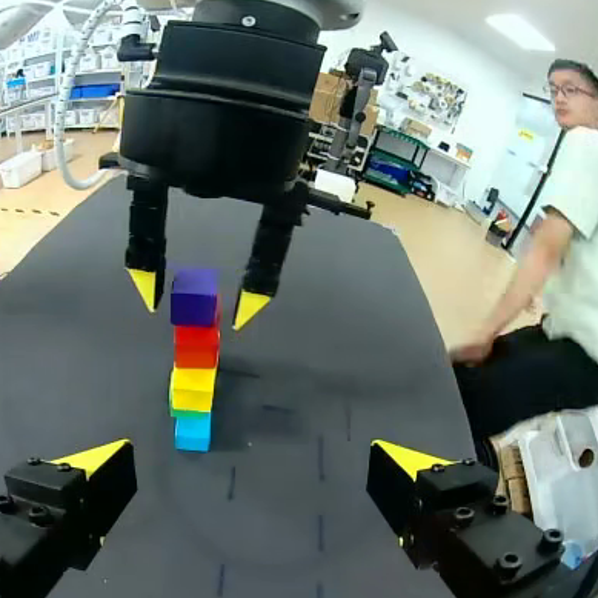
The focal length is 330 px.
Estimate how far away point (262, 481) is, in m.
0.27
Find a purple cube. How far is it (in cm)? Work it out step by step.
Pixel: (197, 285)
Endpoints: (194, 269), (194, 325)
Size in the image = 325 - 269 = 56 px
True size ≈ 3.9 cm
Distance = focal length × true size / size in the image = 330 × 3.9 / 56 = 23.0 cm
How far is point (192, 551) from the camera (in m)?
0.21
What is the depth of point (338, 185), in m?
2.27
